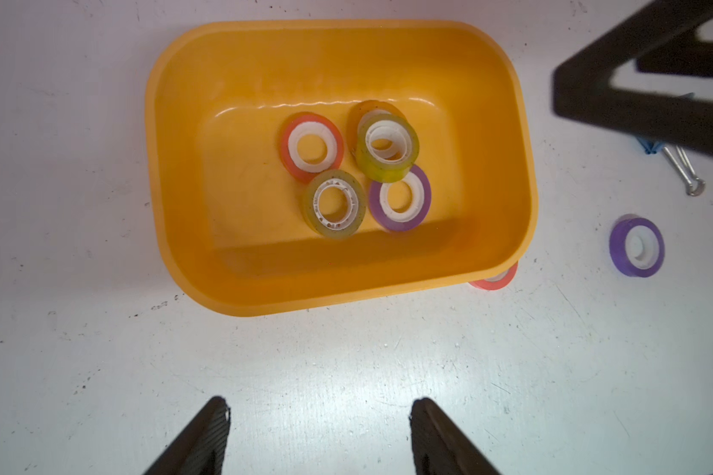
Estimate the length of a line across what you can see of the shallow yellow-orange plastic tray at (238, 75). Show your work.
Real span ≈ 24.3 cm
Opposite edges: (150, 179), (527, 133)
Apparent span = √((527 - 150)² + (179 - 133)²) = 380 px
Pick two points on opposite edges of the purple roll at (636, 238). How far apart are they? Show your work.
Real span ≈ 5.4 cm
Opposite edges: (636, 217), (636, 276)
Apparent span = 276 - 217 = 59 px
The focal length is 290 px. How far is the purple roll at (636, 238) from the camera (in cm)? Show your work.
Distance from the camera = focal length · real span / apparent span = 290 · 5.4 / 59 = 26.5 cm
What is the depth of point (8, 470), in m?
0.20
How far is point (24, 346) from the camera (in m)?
0.20
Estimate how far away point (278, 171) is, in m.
0.24
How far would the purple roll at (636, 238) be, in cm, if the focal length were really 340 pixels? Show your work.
Distance from the camera = focal length · real span / apparent span = 340 · 5.4 / 59 = 31.1 cm
